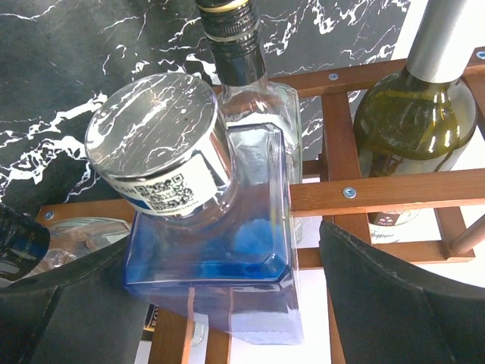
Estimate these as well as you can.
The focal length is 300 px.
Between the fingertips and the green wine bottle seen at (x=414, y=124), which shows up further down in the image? The fingertips
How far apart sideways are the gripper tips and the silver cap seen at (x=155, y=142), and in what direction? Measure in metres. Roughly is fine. Left by 0.02 metres
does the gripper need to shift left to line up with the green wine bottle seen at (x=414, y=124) No
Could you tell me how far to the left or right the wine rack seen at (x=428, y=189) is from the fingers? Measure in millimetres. Right by 108 millimetres
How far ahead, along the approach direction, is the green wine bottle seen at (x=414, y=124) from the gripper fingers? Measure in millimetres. 65 millimetres
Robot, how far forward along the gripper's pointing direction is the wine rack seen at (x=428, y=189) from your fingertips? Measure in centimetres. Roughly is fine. 3 centimetres
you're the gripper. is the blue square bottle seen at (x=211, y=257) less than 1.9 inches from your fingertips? No
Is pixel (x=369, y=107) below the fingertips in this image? No
